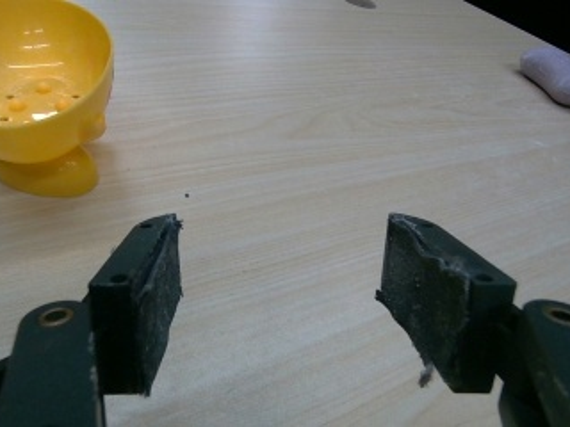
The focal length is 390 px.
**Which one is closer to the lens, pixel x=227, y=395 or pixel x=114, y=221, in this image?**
Pixel x=227, y=395

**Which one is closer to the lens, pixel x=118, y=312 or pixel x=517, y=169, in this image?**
Pixel x=118, y=312

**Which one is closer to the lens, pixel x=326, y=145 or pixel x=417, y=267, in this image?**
Pixel x=417, y=267

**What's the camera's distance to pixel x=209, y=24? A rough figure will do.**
37 cm

